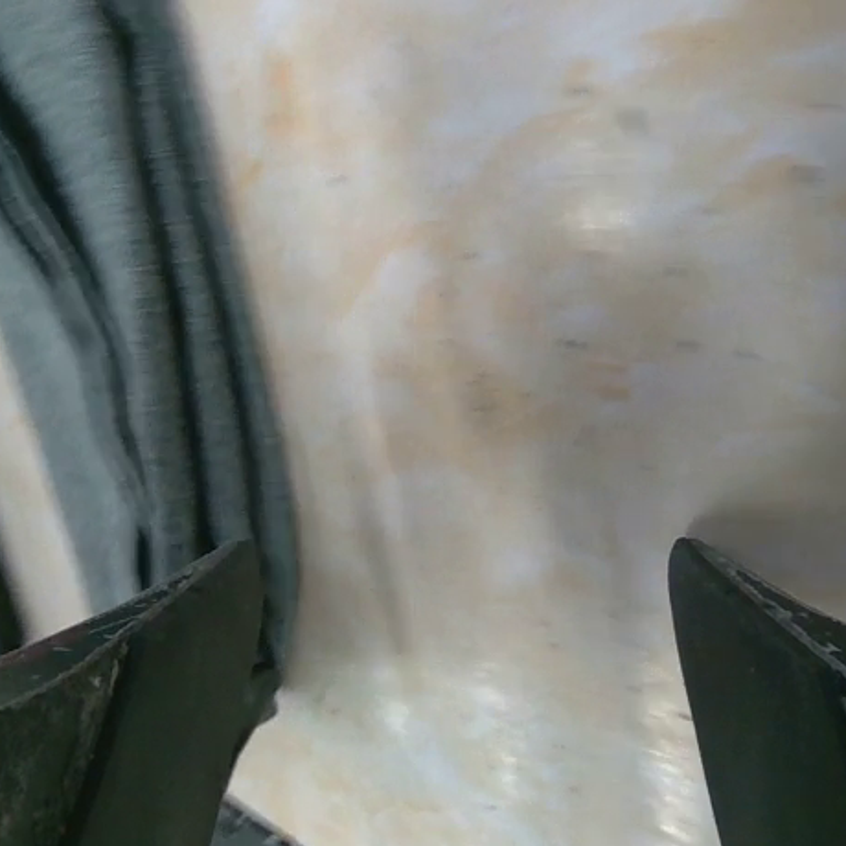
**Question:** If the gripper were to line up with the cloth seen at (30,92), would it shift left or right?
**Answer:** left

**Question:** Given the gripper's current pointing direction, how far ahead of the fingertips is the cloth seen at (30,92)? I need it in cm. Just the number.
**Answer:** 14.5

